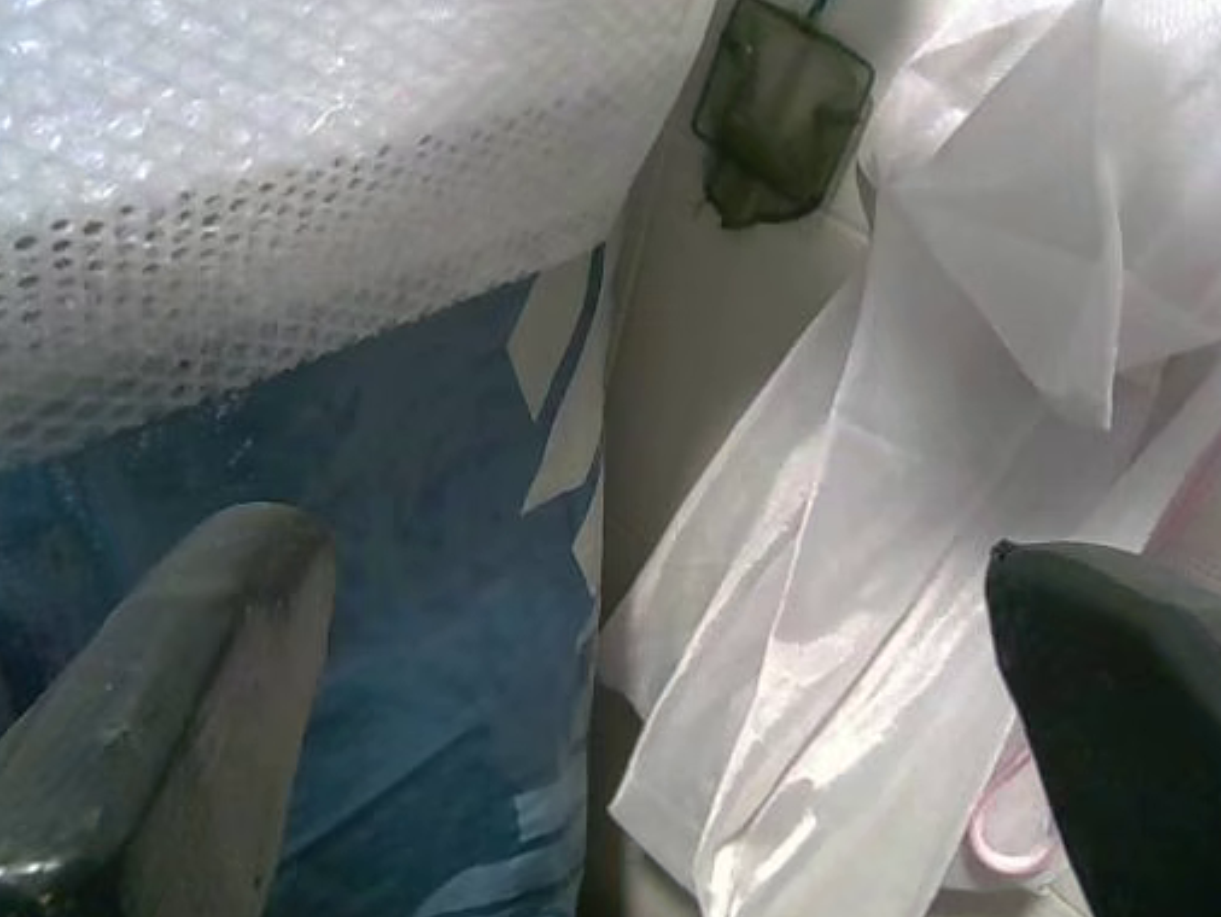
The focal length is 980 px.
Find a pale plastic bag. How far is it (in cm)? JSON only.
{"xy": [843, 688], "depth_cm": 49.3}
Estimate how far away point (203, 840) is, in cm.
6.4
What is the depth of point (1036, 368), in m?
0.34
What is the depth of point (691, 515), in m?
0.58
